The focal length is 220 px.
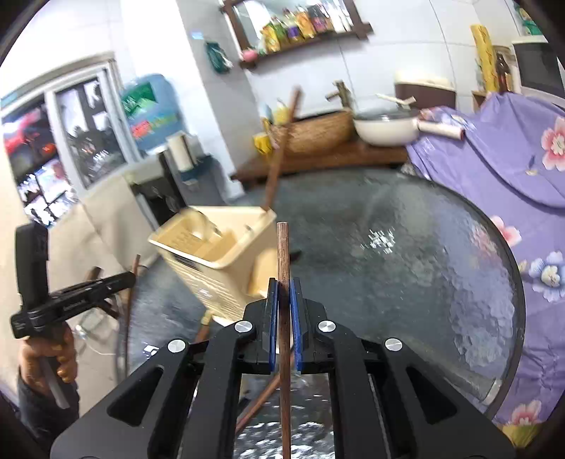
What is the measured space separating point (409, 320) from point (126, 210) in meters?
1.278

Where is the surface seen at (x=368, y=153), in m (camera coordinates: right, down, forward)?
(0.308, -0.267, 0.711)

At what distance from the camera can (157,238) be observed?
22.5 cm

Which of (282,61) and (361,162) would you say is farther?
(282,61)

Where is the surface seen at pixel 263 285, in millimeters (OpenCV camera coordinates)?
(-16, 48, 179)

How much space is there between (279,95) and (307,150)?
1.791 ft

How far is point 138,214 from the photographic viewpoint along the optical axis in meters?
1.039

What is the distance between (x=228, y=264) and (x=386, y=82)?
1187 mm

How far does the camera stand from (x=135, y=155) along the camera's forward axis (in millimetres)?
1025

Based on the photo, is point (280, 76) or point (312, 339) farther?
point (280, 76)

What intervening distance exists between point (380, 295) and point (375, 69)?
44.09 inches

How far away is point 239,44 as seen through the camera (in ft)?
3.105

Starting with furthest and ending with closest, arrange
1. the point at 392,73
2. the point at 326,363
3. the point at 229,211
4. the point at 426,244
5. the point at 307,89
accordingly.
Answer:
the point at 307,89, the point at 392,73, the point at 426,244, the point at 229,211, the point at 326,363

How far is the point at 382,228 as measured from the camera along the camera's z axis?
0.361m

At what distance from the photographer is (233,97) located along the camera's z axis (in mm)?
1015

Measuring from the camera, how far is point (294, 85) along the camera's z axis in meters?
1.041

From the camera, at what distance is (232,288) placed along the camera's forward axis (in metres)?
0.159
